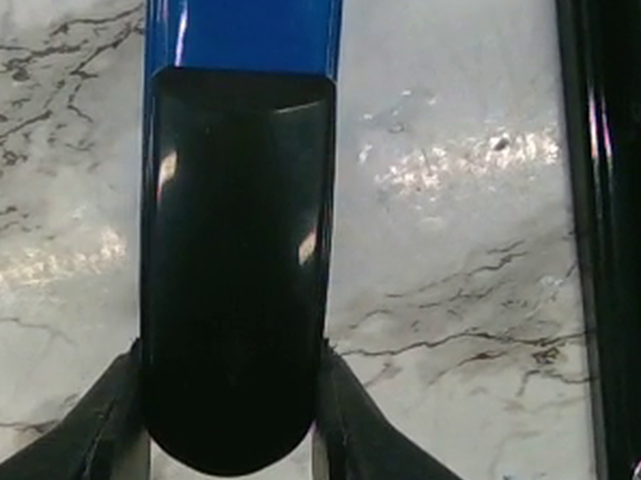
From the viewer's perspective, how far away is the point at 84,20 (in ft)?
0.50

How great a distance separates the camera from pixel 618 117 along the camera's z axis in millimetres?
158

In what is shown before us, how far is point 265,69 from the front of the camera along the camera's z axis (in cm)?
12.3

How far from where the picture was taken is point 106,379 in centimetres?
13.0

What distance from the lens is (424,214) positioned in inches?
6.78

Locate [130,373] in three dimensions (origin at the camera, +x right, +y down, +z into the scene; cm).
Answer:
(-3.1, 2.1, 13.4)

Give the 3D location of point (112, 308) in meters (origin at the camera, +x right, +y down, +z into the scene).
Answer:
(-0.044, 0.014, 0.174)

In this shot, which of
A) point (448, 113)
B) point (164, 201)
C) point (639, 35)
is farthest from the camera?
point (448, 113)

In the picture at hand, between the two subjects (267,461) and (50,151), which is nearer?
(267,461)

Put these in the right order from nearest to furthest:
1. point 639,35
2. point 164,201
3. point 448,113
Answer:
point 164,201 < point 639,35 < point 448,113

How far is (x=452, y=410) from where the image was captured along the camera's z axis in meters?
0.19

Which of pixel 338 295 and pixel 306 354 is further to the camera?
pixel 338 295

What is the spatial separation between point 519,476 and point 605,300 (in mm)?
50

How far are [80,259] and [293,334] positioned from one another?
0.06 m

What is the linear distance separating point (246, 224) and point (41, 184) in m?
0.06

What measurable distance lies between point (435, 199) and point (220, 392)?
6.3cm

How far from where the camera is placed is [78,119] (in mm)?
160

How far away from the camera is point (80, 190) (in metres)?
0.17

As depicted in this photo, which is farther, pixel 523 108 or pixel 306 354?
pixel 523 108

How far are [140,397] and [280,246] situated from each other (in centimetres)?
3.4

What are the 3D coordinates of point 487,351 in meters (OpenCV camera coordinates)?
(0.036, 0.024, 0.185)

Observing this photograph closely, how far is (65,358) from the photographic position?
0.18 m

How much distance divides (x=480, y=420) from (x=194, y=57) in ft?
0.36
